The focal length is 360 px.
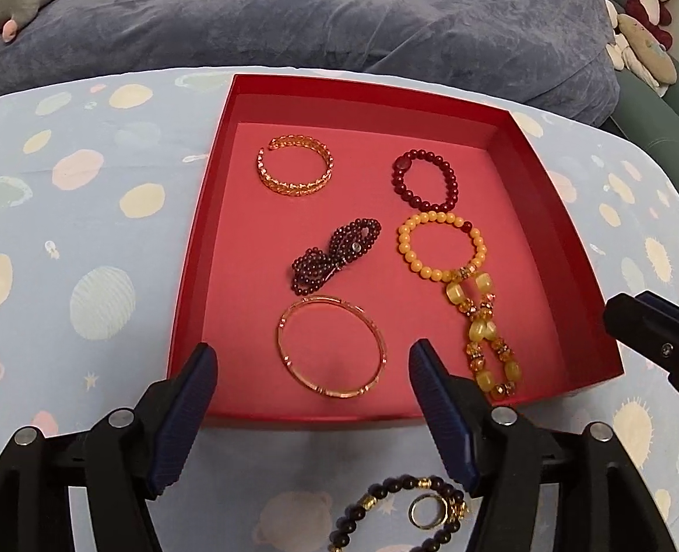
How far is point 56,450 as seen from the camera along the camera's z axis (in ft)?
0.197

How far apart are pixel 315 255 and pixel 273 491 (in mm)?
133

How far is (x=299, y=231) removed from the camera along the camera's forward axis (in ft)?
0.756

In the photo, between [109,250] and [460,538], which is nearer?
[460,538]

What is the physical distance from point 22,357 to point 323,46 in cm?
76.1

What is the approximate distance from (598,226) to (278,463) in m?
0.361

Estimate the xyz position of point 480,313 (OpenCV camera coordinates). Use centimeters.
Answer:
(8.6, 2.4, 20.7)

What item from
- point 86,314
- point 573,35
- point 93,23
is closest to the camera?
point 86,314

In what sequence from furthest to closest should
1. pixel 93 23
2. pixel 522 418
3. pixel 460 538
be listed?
pixel 93 23 → pixel 460 538 → pixel 522 418

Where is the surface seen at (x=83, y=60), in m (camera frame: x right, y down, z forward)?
(-0.561, -0.470, 0.535)

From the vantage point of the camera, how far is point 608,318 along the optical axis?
4.82 inches

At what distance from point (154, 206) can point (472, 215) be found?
23.8 cm

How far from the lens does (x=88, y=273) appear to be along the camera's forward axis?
0.615ft

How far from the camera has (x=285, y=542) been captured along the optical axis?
140 millimetres

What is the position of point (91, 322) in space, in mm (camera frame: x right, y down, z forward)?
(-145, 30, 173)

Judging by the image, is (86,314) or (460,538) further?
(86,314)

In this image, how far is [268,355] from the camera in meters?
0.186

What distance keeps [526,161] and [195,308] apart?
269 millimetres

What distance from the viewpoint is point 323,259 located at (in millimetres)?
210

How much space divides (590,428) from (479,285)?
0.482 ft

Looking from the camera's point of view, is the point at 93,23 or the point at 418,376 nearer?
the point at 418,376

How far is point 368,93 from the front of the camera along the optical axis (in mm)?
263

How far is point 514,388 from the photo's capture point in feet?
0.648
